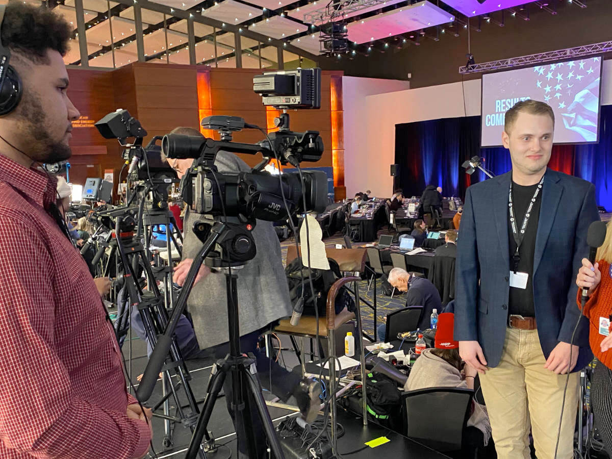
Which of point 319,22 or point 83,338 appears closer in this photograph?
point 83,338

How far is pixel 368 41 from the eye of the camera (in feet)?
55.9

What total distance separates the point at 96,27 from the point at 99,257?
44.3ft

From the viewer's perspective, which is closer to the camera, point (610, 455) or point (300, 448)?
point (610, 455)

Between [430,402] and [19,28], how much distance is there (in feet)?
7.63

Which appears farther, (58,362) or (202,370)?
(202,370)

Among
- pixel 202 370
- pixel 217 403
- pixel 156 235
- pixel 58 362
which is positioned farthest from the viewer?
pixel 156 235

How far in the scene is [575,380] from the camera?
179cm

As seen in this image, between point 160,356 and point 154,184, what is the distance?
133 centimetres

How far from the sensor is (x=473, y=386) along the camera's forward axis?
2.82 metres

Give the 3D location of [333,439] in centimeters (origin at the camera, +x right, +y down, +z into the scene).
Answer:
(14, 103, 233)

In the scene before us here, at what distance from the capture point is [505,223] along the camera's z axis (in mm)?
1818

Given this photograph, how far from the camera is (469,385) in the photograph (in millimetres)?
2765

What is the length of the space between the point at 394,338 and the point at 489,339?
7.44ft

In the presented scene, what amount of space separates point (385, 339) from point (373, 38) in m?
14.6

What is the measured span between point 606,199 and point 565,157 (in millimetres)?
1576

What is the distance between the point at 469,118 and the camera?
14.9 m

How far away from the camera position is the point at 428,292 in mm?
4334

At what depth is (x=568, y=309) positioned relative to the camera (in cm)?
170

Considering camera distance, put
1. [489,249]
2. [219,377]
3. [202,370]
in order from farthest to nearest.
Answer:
[202,370], [489,249], [219,377]

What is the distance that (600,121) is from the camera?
37.5 ft

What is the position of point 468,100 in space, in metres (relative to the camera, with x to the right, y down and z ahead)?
(4.97, -3.95, 14.41)

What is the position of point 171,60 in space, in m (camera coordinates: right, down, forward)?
(-4.32, -5.44, 15.63)
